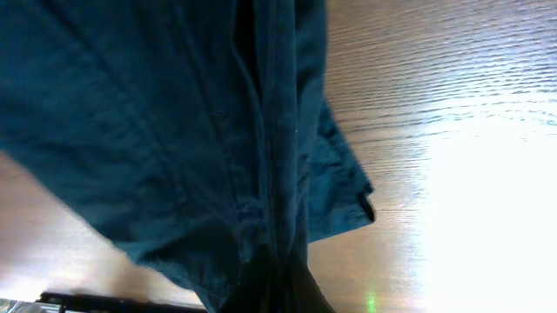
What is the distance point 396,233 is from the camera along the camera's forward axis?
25.9 cm

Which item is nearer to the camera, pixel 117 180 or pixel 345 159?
pixel 345 159

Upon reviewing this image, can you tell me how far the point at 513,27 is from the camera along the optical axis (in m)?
0.145

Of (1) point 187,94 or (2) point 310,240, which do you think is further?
(2) point 310,240

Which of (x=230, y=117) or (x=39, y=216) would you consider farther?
(x=39, y=216)

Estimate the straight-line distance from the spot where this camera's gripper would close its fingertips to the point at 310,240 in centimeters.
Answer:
18.6

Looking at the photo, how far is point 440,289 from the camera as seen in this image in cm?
29.7

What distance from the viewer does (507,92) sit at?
16.4 cm

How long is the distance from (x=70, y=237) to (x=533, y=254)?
55.4 centimetres

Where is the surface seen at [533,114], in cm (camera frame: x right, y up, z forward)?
(15.5, 2.5, 16.9)

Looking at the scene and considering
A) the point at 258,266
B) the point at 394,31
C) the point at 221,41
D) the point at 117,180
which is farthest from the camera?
the point at 117,180

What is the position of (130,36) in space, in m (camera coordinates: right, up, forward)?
(-0.099, 0.082, 0.192)

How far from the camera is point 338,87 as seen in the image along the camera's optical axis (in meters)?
0.185

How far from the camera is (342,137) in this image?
0.208 meters

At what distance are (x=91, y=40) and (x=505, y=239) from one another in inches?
14.21

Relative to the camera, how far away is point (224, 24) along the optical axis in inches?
6.75

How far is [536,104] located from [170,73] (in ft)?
0.773

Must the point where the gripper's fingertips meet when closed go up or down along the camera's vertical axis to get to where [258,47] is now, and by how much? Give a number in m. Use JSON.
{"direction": "up", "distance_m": 0.101}

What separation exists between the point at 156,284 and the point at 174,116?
34.7 centimetres

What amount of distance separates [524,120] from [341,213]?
0.466 feet

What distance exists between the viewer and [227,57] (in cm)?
18.4

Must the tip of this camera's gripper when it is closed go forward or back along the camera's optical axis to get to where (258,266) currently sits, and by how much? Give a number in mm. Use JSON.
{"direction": "back", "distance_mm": 20}

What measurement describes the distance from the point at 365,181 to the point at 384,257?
0.349 ft

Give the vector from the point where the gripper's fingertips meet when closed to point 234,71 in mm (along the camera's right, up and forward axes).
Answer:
(-27, 91, 93)

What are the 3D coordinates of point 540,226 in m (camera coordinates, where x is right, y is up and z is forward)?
(0.207, -0.055, 0.219)

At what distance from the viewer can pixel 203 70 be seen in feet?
0.638

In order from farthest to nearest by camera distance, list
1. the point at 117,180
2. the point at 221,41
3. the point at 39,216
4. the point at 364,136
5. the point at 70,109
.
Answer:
the point at 39,216 → the point at 117,180 → the point at 70,109 → the point at 364,136 → the point at 221,41
